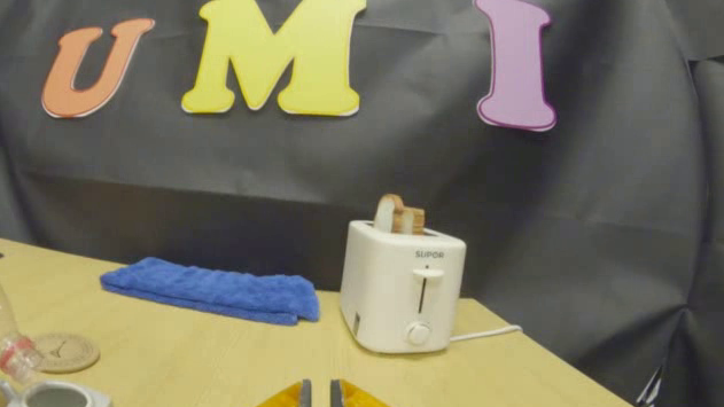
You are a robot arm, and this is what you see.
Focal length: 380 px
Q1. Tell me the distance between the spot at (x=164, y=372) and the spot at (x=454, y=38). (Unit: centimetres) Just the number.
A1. 76

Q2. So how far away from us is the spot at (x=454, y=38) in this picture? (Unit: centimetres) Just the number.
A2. 66

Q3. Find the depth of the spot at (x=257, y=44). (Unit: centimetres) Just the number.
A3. 70

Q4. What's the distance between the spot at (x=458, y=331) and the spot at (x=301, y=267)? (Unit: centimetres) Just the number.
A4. 33

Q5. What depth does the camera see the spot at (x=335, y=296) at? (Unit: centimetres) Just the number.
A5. 70

